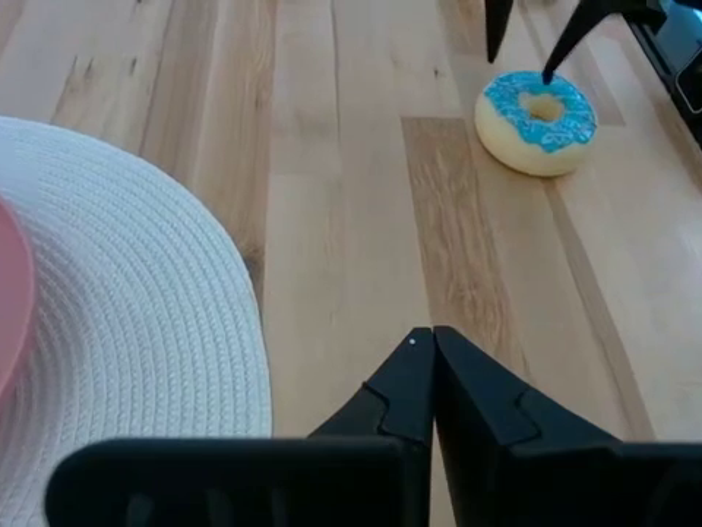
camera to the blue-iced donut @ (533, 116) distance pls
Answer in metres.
0.318 metres.
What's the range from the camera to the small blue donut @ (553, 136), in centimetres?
Around 30.2 centimetres.
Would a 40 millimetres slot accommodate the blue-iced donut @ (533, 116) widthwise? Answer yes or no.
No
